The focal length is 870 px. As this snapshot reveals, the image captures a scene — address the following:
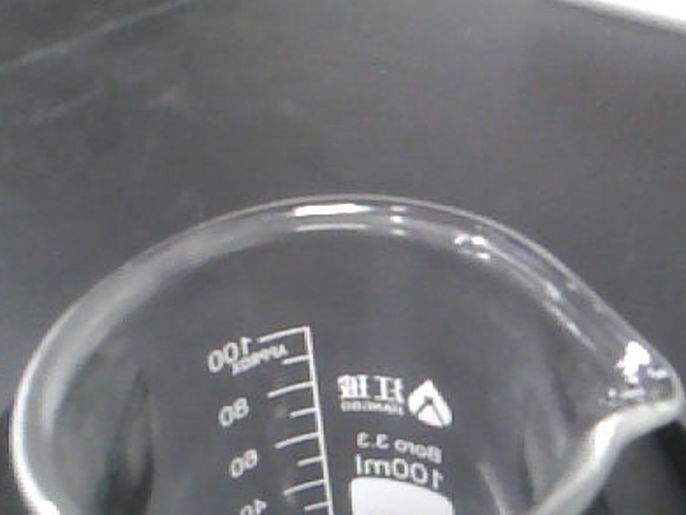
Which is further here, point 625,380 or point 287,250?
point 287,250

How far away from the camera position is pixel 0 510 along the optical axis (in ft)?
0.27

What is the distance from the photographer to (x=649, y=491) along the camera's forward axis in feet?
0.29

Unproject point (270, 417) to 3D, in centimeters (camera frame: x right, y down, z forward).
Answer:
(-1.1, 2.4, 13.1)

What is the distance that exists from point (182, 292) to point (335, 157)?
9.25 inches

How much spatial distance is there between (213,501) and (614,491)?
0.205 feet

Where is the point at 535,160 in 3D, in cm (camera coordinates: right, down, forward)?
(7.3, -3.7, 32.7)

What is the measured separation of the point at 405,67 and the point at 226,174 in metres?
0.12

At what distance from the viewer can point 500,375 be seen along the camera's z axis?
117 millimetres

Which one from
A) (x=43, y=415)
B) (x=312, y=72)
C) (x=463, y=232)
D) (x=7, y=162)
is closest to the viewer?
(x=43, y=415)

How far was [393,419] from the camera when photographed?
0.13 m

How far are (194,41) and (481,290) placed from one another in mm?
382

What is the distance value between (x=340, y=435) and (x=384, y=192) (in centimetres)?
18.9

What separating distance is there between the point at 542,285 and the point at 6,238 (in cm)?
25.5

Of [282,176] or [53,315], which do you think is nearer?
[53,315]

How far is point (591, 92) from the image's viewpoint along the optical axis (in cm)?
36.8

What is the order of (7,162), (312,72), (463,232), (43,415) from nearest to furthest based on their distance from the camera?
1. (43,415)
2. (463,232)
3. (7,162)
4. (312,72)

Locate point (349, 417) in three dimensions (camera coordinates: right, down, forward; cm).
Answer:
(0.1, 2.5, 13.6)

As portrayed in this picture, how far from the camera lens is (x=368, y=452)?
0.14 m

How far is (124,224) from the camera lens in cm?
31.9

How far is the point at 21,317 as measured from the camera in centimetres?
27.9

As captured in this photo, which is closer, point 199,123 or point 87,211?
point 87,211

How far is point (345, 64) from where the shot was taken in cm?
42.0
